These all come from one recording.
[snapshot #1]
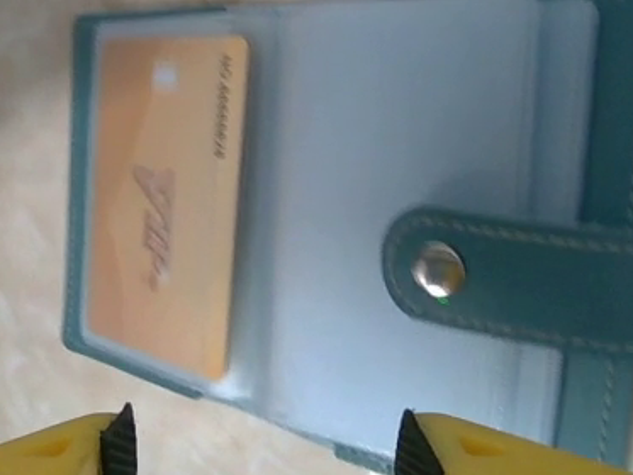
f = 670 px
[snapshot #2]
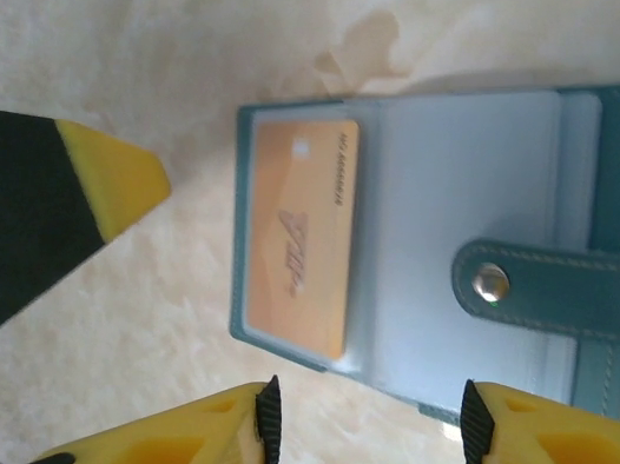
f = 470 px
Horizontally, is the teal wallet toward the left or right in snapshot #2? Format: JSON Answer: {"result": "right"}
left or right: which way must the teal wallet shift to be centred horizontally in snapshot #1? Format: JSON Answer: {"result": "left"}
